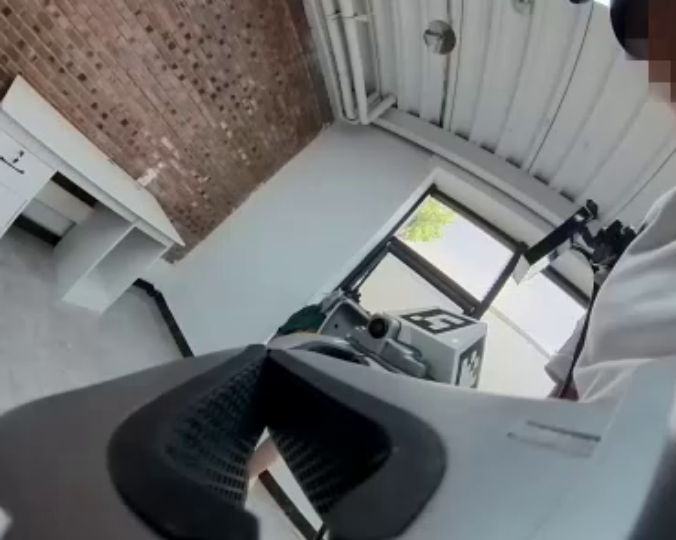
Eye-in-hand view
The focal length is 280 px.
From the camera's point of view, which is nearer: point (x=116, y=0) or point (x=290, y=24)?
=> It looks like point (x=116, y=0) is nearer.
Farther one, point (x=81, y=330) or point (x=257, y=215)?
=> Point (x=257, y=215) is the more distant one.
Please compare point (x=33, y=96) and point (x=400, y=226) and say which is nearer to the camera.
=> point (x=33, y=96)
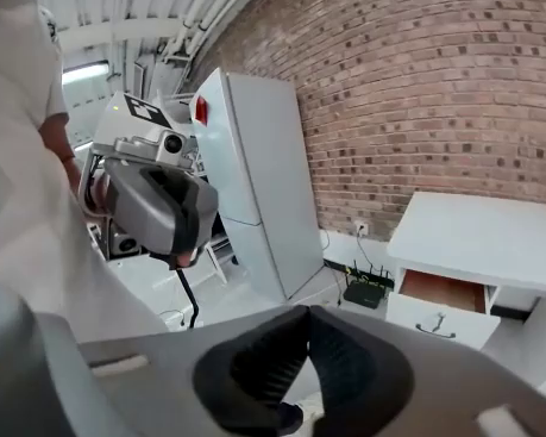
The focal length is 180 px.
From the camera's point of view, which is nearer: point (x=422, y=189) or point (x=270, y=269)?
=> It looks like point (x=422, y=189) is nearer.
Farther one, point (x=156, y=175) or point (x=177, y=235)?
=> Point (x=156, y=175) is the more distant one.
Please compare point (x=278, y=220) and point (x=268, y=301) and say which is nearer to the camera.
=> point (x=278, y=220)
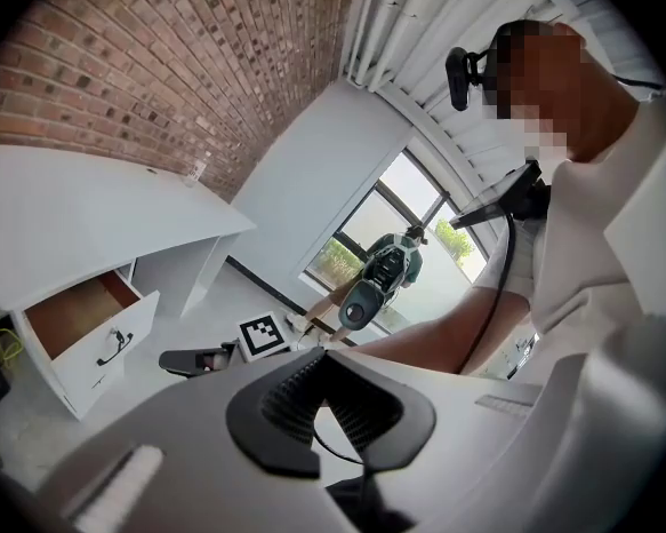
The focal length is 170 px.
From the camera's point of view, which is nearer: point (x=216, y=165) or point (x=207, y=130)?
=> It looks like point (x=207, y=130) is nearer.
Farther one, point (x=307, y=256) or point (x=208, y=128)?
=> Point (x=307, y=256) is the more distant one.
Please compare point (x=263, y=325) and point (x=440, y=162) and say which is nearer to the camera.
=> point (x=263, y=325)
